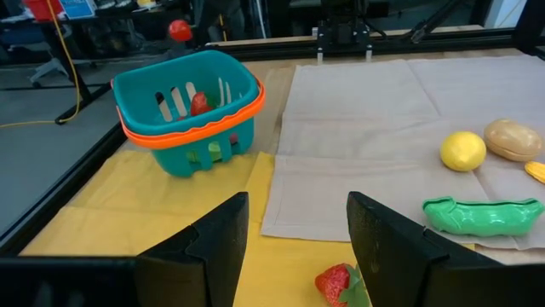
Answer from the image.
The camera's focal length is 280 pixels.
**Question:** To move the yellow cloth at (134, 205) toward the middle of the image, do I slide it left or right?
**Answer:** Right

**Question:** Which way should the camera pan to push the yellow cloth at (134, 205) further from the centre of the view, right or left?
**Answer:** Right

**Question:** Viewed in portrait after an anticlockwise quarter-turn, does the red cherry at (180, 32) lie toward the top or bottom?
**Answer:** Bottom

